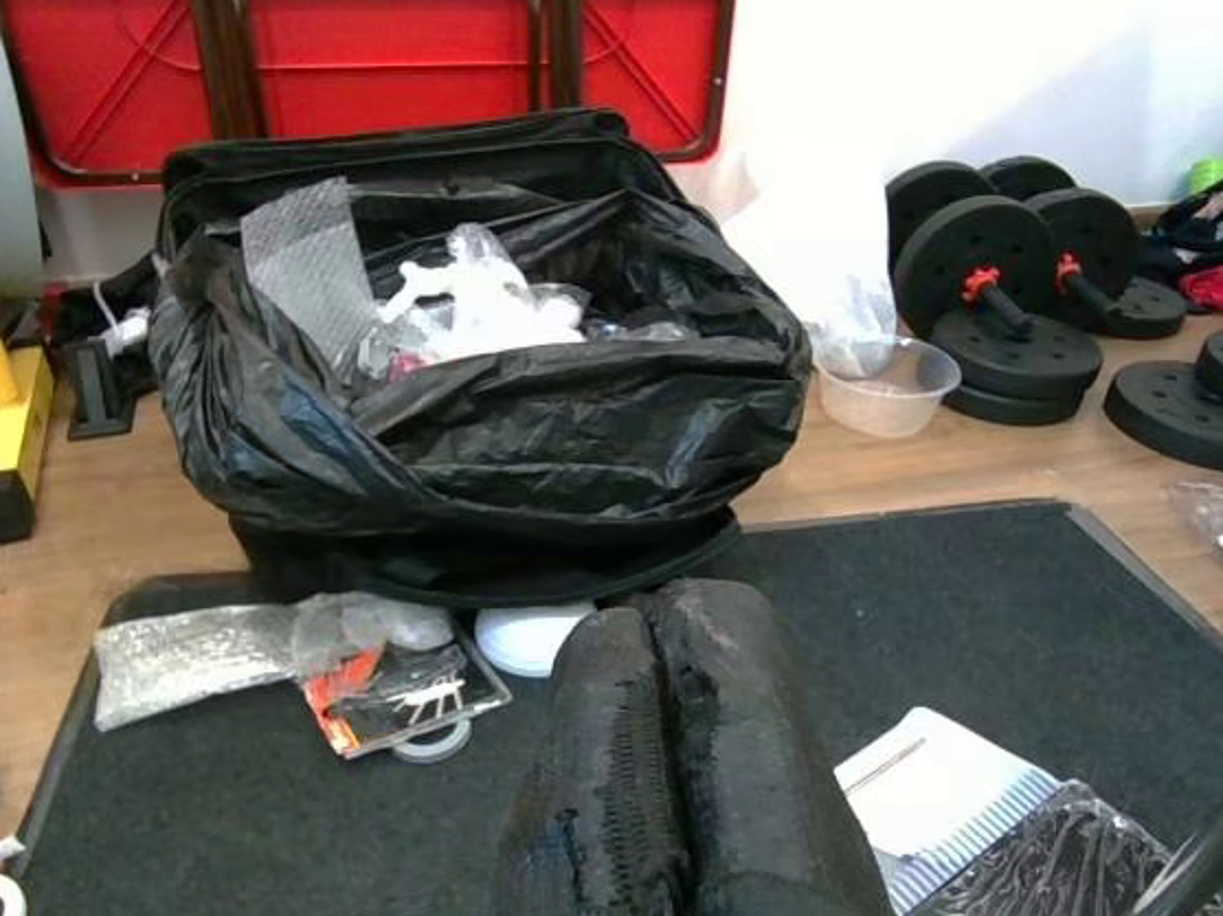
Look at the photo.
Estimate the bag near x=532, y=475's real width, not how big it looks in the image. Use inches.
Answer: Just about 19.0 inches.
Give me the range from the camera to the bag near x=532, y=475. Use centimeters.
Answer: The camera is 66.6 centimeters from the bag near x=532, y=475.
